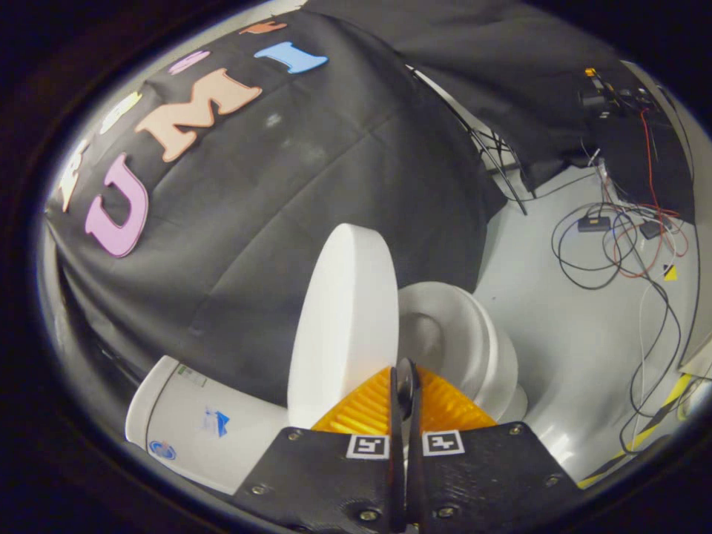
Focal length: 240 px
Could you estimate how far point (255, 375) is from the camera?
=> Approx. 67.9 centimeters.
I'm wondering how far the pale floor near (572, 327) is from point (552, 270).
=> Approx. 24.5 centimeters.
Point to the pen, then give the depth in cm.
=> Not visible.
From the camera, how far is point (236, 417)?
=> Approx. 33.0 centimeters.
